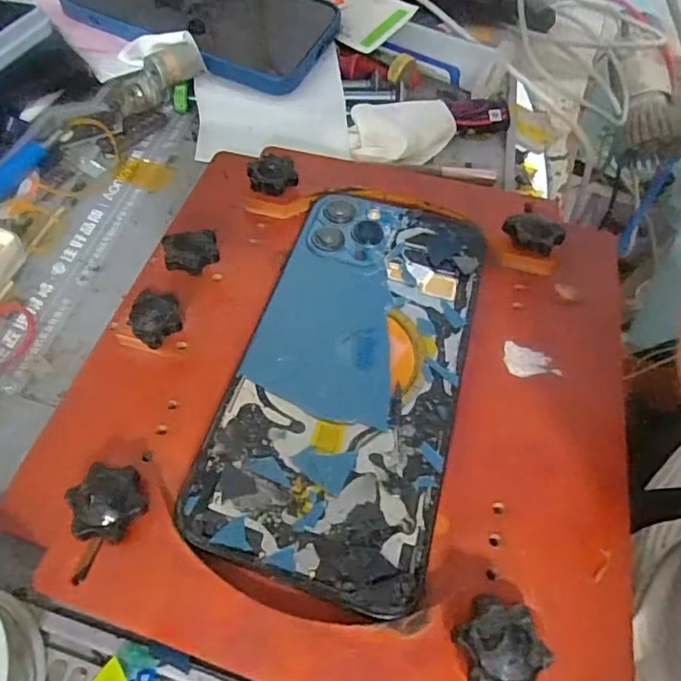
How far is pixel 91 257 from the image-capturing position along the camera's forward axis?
0.245 meters

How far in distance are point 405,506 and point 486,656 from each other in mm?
43

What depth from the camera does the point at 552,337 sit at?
0.231 metres

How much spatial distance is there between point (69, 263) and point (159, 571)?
146 millimetres

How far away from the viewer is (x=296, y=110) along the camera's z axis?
0.299 metres

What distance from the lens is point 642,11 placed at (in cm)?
43.2

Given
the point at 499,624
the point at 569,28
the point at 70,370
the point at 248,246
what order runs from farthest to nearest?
the point at 569,28 → the point at 248,246 → the point at 70,370 → the point at 499,624

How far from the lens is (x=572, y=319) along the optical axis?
0.776 feet

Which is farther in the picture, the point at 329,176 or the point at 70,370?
the point at 329,176

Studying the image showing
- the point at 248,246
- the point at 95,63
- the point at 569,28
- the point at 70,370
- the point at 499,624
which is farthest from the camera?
the point at 569,28

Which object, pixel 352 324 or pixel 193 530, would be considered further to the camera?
pixel 352 324

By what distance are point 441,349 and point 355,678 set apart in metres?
0.108

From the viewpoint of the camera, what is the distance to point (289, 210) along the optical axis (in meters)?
0.253

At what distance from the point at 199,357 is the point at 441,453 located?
96 mm

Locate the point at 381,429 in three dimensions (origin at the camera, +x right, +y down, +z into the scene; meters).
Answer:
(0.013, 0.030, 0.195)

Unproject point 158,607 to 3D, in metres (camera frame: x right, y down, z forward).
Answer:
(-0.052, 0.075, 0.161)

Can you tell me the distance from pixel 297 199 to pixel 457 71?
0.468 feet

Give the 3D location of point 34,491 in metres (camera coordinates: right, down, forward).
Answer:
(-0.102, 0.050, 0.179)

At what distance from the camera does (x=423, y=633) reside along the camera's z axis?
16.4 centimetres

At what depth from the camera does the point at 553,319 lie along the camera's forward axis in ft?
0.775

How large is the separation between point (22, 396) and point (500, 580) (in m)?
0.180

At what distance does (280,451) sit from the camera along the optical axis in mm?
188

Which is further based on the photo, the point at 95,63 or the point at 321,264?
the point at 95,63
